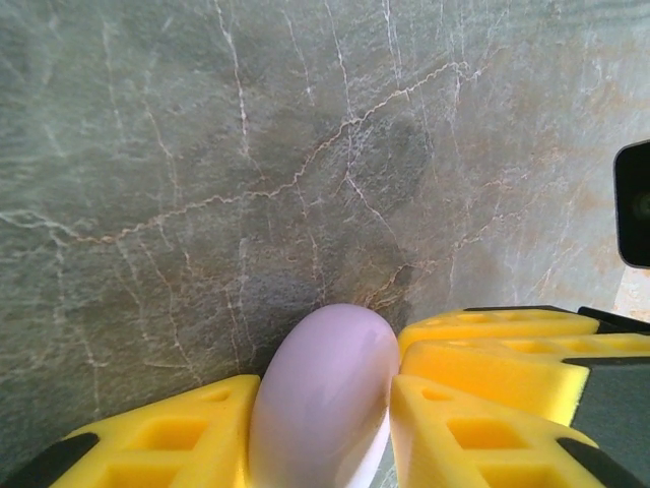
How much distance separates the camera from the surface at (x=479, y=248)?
The surface at (x=479, y=248) sits about 16.7 cm away.
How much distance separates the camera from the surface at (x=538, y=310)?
The surface at (x=538, y=310) sits about 13.7 cm away.
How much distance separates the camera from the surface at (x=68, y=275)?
The surface at (x=68, y=275) sits about 6.1 cm away.
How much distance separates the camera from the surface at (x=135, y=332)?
The surface at (x=135, y=332) sits about 7.0 cm away.
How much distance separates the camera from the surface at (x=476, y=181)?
The surface at (x=476, y=181) sits about 15.0 cm away.
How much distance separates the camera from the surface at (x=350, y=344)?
The surface at (x=350, y=344) sits about 8.2 cm away.
